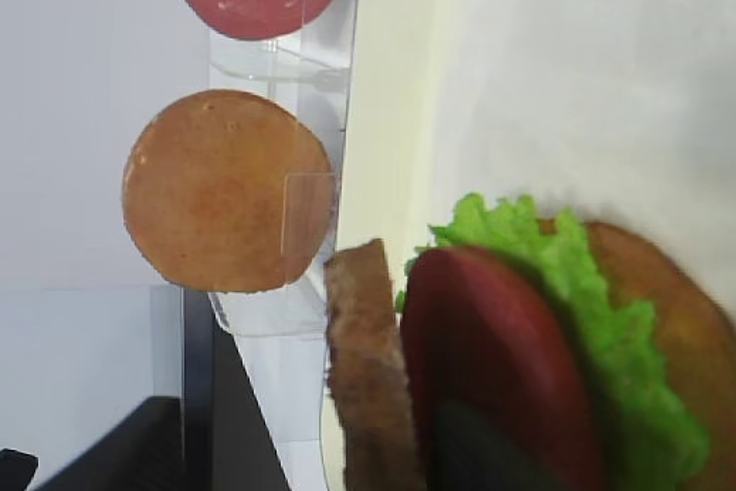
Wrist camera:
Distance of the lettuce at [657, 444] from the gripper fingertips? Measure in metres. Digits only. 0.057
